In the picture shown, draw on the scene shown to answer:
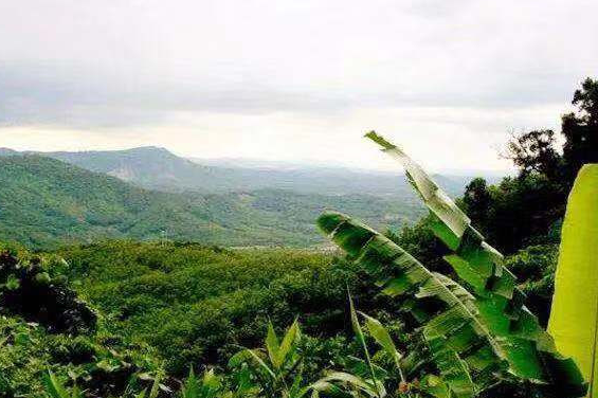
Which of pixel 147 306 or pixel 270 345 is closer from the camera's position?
pixel 270 345

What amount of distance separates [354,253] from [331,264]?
9.94m

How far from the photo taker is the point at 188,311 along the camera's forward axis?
53.3 ft

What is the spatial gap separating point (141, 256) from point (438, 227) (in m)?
24.9

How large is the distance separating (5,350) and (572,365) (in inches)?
145

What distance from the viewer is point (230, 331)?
1083 centimetres

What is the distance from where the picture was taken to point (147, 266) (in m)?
24.9

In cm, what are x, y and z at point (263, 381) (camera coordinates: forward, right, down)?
(322, -23, 118)

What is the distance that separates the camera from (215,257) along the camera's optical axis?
25.6 meters

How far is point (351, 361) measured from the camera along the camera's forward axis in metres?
3.96

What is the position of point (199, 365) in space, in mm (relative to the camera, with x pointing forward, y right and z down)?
(10327, -2058, 3449)

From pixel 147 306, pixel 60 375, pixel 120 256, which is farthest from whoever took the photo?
pixel 120 256

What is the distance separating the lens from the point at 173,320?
604 inches

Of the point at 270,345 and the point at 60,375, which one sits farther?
the point at 60,375

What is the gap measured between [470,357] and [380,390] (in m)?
0.58

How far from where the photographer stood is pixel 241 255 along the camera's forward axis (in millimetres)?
27884

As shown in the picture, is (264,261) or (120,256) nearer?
(264,261)

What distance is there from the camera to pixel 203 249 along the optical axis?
96.0 feet

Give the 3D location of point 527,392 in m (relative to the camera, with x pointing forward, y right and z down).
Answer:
(2.92, 1.32, 1.12)

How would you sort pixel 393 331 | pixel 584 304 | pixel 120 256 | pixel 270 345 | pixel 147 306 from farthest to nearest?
pixel 120 256, pixel 147 306, pixel 393 331, pixel 270 345, pixel 584 304

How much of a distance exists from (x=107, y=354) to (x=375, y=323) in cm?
298

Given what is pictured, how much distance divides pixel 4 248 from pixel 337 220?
5484 millimetres

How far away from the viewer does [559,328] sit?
9.27ft
